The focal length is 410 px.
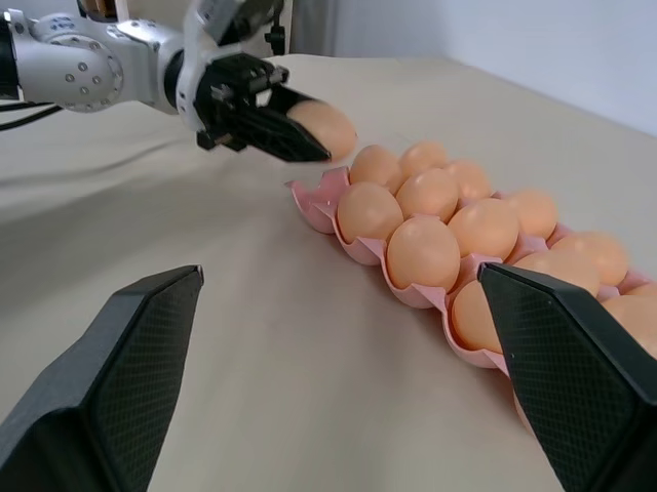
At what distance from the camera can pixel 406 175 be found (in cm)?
32.1

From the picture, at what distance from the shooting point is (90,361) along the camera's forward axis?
6.1 centimetres

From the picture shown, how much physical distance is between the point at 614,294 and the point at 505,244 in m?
0.06

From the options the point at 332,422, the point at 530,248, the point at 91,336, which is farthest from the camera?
the point at 530,248

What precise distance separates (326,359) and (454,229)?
0.11 m

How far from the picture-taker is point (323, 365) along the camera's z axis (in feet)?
0.68

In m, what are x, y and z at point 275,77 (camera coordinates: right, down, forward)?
(-0.034, -0.121, 0.291)

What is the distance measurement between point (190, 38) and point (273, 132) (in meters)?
0.08

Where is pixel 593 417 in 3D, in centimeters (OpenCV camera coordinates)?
(4.3, 2.7, 6.3)

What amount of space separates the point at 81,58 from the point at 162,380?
0.883 ft

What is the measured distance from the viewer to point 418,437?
7.04 inches

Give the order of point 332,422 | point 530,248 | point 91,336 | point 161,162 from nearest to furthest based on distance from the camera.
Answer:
point 91,336 < point 332,422 < point 530,248 < point 161,162

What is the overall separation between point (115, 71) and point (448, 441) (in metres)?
0.30

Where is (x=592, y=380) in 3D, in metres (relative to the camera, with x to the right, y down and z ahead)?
(0.043, 0.021, 0.064)

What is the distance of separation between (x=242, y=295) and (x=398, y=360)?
96 mm

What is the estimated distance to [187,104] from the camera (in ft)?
0.91

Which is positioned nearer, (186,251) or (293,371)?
(293,371)

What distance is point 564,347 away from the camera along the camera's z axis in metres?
0.07

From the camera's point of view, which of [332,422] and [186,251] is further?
[186,251]

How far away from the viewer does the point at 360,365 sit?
0.685 feet

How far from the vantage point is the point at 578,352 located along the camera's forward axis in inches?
2.63

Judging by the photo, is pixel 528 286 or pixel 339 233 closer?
pixel 528 286

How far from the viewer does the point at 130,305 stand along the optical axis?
0.237ft
